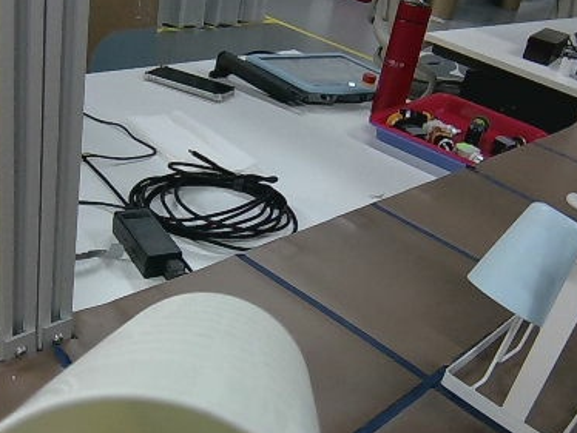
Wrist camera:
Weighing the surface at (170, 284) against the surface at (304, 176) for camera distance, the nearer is the surface at (170, 284).
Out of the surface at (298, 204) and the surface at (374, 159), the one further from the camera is the surface at (374, 159).
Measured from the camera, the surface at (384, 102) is 141.7 cm away.
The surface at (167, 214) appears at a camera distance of 92.5 cm.
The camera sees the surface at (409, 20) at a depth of 135.2 cm.
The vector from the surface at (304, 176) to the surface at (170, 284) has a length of 49.4 cm.
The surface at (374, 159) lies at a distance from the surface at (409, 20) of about 30.1 cm.
